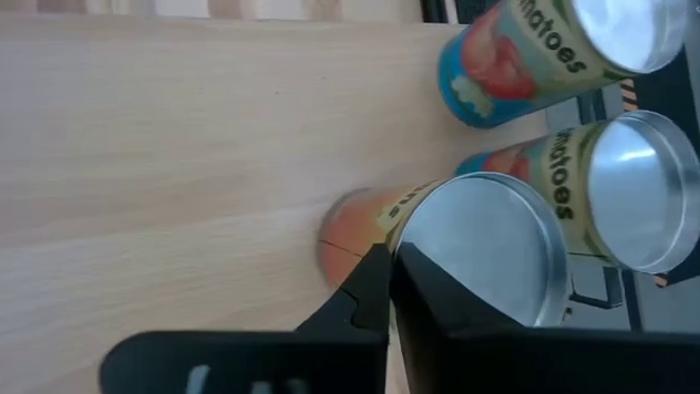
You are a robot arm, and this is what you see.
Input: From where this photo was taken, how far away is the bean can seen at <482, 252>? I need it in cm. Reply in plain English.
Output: It's 11.8 centimeters away.
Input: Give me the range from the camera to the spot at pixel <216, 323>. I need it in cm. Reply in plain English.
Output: Depth: 17.5 centimeters.
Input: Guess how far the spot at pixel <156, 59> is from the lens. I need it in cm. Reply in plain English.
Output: Somewhere near 17.6 centimeters.
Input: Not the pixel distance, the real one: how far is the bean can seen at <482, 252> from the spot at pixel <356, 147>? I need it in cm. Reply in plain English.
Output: 10.5 centimeters or so.
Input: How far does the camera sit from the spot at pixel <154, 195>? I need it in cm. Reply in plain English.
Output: Maybe 17.2 centimeters.
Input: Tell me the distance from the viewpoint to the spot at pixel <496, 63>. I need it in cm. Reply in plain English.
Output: It's 19.0 centimeters away.
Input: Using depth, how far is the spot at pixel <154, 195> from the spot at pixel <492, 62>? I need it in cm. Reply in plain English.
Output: ~18.6 centimeters
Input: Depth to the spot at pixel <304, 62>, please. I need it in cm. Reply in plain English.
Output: Maybe 19.9 centimeters.
